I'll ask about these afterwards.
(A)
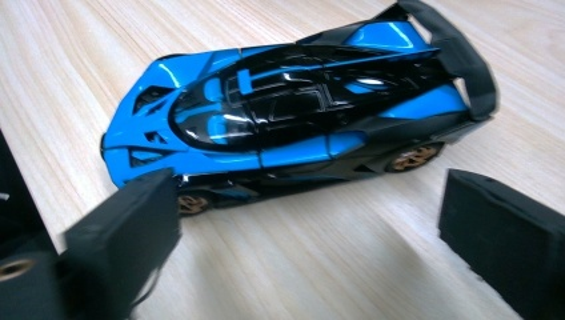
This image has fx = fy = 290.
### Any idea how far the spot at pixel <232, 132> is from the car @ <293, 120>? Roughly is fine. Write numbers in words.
Nineteen millimetres.

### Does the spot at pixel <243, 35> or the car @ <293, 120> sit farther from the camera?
The spot at pixel <243, 35>.

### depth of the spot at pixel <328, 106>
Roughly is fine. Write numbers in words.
Eighty-eight millimetres.

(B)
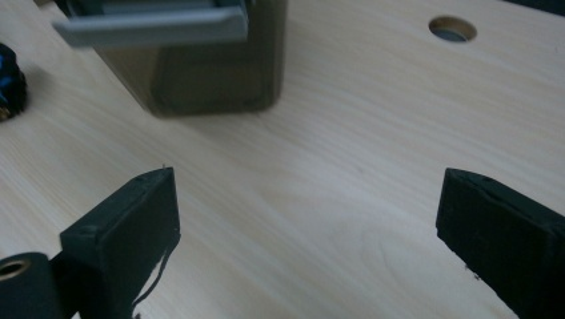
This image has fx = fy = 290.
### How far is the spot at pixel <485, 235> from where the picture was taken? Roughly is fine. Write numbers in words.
Seventy-one millimetres.

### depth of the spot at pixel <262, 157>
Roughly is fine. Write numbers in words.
Two hundred thirty millimetres.

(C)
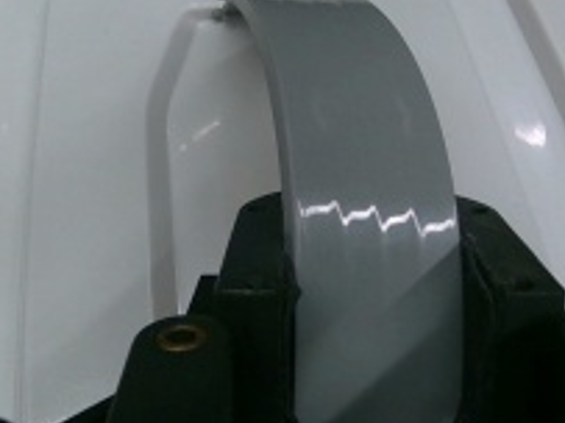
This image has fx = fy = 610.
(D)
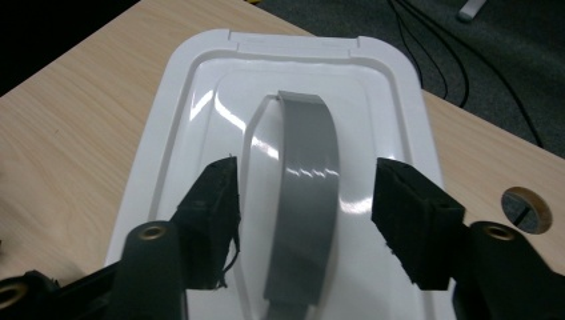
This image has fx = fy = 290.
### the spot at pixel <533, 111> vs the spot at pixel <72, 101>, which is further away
The spot at pixel <533, 111>.

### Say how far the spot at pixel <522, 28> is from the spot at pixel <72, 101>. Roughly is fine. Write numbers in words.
One thousand eight hundred twenty-three millimetres.

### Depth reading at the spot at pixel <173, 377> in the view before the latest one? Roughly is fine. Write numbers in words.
Sixty-five millimetres.

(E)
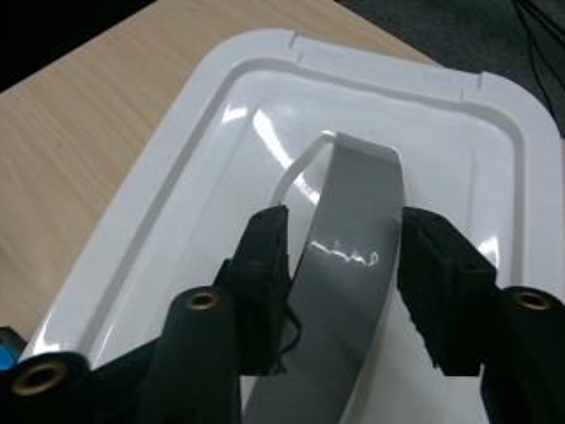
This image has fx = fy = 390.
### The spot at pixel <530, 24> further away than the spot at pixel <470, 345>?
Yes.

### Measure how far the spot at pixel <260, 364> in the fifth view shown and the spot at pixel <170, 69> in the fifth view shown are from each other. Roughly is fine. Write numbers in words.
Three hundred forty-eight millimetres.

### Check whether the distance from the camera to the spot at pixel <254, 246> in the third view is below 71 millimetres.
No.

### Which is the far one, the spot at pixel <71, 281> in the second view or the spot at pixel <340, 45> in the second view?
The spot at pixel <340, 45> in the second view.

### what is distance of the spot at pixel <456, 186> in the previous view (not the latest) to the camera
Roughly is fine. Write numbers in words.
Three hundred five millimetres.

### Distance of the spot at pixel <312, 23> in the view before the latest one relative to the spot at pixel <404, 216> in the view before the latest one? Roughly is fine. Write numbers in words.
One thousand three hundred ninety-nine millimetres.

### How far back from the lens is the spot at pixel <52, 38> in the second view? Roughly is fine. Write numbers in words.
Three hundred eighteen millimetres.

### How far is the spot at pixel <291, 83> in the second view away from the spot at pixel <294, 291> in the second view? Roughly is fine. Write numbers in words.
One hundred eighty-two millimetres.

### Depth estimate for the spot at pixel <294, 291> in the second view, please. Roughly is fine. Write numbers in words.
One hundred seventy-eight millimetres.

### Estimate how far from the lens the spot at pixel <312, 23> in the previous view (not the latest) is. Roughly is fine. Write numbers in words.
One thousand three hundred twenty-three millimetres.

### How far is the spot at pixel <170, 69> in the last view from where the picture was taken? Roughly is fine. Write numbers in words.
Three hundred sixty-eight millimetres.

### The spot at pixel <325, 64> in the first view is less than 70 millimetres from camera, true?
No.

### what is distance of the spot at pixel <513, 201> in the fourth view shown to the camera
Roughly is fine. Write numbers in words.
Three hundred seventeen millimetres.

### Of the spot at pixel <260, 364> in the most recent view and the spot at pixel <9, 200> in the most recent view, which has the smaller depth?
The spot at pixel <260, 364> in the most recent view.

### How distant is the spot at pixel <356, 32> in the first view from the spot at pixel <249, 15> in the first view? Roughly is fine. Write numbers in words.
One hundred one millimetres.

